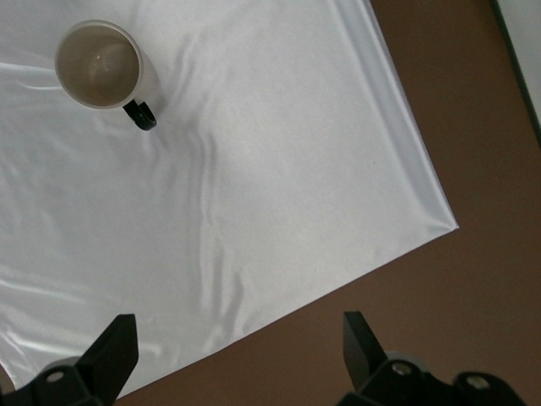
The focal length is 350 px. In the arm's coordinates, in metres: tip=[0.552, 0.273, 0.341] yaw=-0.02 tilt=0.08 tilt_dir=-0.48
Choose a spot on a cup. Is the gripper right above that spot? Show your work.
Cup: pixel (100, 63)
Going straight down, the gripper lands at: (236, 195)
Offset right in the image ≈ -0.175 m
Offset up in the image ≈ 0.181 m
Image right, in the arm's axes = (cos(yaw), sin(yaw)) = (cos(-0.02), sin(-0.02)) = (1.000, -0.020)
Image up, in the arm's axes = (-sin(yaw), cos(yaw)) = (0.020, 1.000)
Move = offset right × image right + offset up × image up = -0.175 × (1.000, -0.020) + 0.181 × (0.020, 1.000) = (-0.171, 0.184) m
Target = tip + move = (0.552, 0.273) + (-0.171, 0.184) = (0.381, 0.457) m
Distance to move = √((-0.171)² + 0.184²) = 0.251 m
Lined up (within 0.02 m)? 0.251 ≥ 0.02, so no
